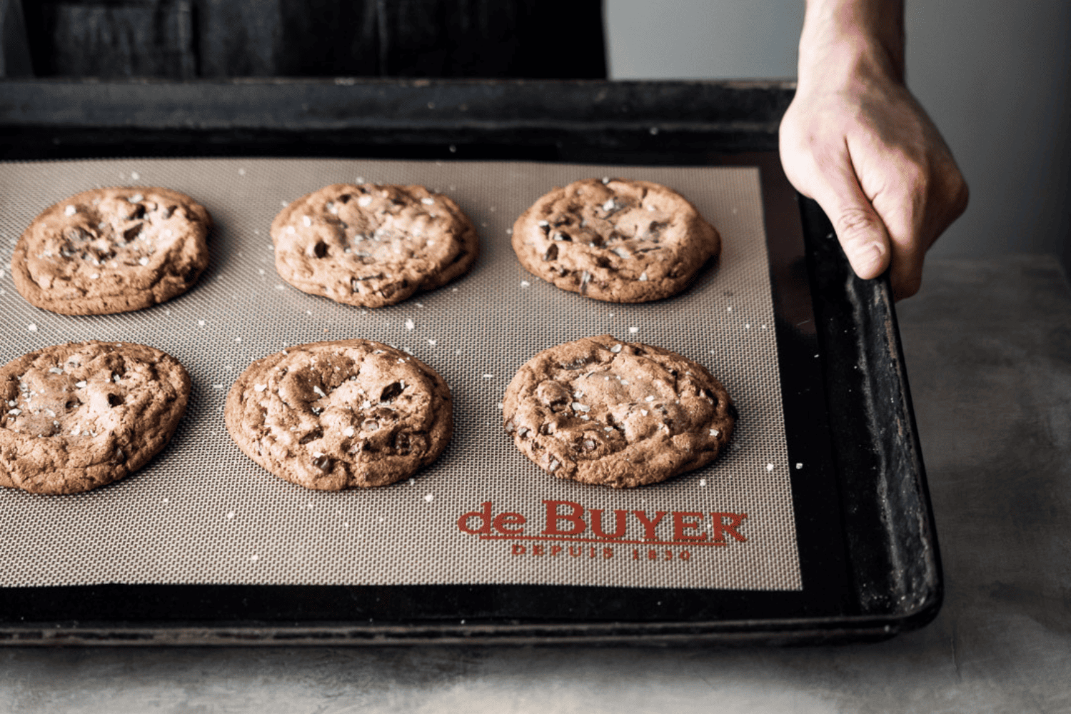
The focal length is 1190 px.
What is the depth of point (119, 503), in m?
0.46
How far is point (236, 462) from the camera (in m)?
0.48
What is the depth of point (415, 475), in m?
0.47
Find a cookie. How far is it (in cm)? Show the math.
Location: (616, 412)
Edges: (503, 403), (734, 420)
Apparent size = √((734 - 503)² + (420 - 403)²) = 232 px
Physical size ≈ 9.4 cm
Depth = focal length × physical size / apparent size = 1190 × 9.4 / 232 = 48.2 cm
